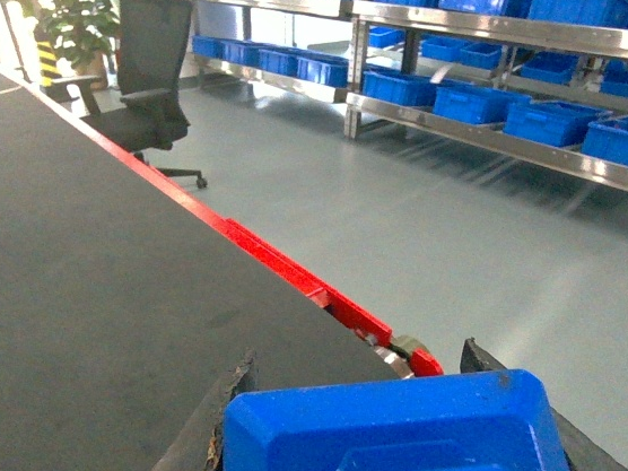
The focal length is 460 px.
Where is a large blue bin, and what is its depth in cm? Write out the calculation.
Position in the image: (462, 450)
Edges: (225, 448), (561, 448)
Size in the image = 561 − 225 = 336 px
Real size ≈ 4.7 cm
Depth = focal length × real size ÷ size in the image = 460 × 4.7 ÷ 336 = 6.4 cm
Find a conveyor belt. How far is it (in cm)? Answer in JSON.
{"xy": [101, 306], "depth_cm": 51.9}
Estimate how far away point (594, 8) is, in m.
2.040
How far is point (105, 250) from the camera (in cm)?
62.2
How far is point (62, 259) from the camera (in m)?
0.599
